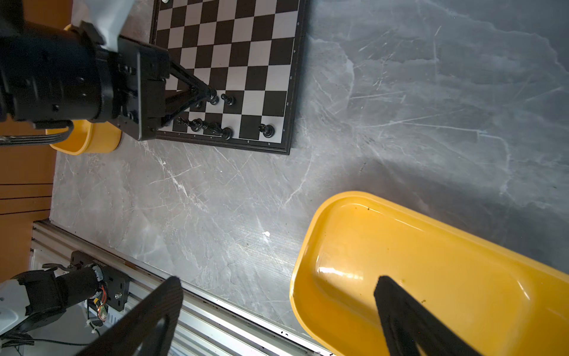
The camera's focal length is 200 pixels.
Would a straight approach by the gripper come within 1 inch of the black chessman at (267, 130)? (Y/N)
Y
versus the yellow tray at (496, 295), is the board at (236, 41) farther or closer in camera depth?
farther
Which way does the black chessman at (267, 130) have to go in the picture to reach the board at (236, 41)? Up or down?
up
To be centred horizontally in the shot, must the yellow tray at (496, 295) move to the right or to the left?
left
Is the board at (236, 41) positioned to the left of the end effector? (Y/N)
Y
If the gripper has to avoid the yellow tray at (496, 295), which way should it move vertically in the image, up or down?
up
